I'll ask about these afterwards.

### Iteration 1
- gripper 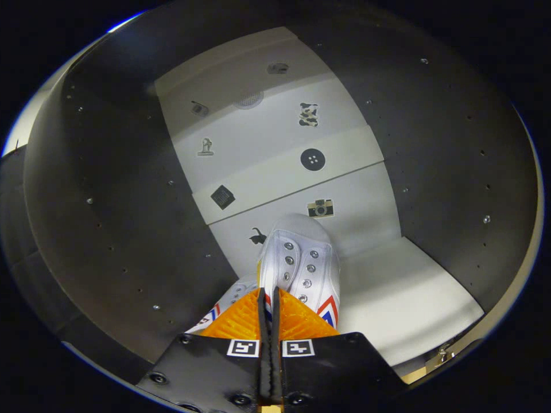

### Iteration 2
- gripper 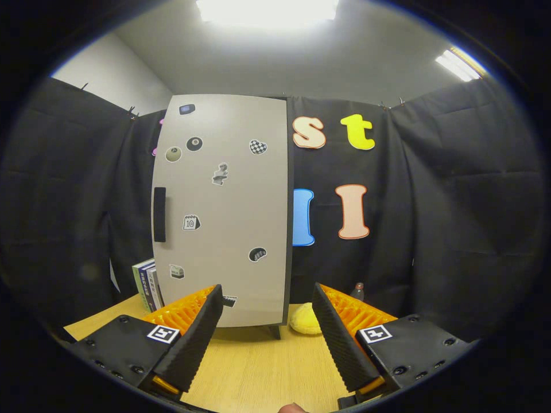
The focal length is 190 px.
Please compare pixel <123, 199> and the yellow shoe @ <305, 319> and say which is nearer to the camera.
the yellow shoe @ <305, 319>

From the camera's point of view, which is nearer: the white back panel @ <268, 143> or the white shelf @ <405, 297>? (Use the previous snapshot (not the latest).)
the white shelf

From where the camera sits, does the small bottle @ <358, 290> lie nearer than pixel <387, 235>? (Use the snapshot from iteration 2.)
yes

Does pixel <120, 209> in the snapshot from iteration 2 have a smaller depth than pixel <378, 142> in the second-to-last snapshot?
no

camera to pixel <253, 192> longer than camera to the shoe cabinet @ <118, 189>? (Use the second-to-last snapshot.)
yes

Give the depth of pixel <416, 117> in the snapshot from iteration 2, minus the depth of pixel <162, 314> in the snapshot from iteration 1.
60.6 centimeters

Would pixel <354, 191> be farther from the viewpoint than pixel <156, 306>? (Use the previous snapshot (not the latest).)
yes

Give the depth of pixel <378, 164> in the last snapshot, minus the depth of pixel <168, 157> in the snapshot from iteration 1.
66.2 centimeters

